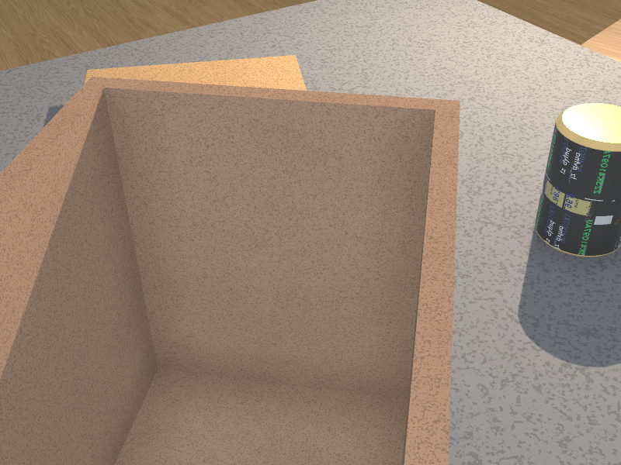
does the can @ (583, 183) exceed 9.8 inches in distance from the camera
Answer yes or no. yes
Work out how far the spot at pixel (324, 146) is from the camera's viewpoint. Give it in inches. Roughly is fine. 16 inches
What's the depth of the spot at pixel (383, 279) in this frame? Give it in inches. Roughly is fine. 18 inches
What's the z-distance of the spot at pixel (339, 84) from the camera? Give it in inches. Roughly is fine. 36 inches
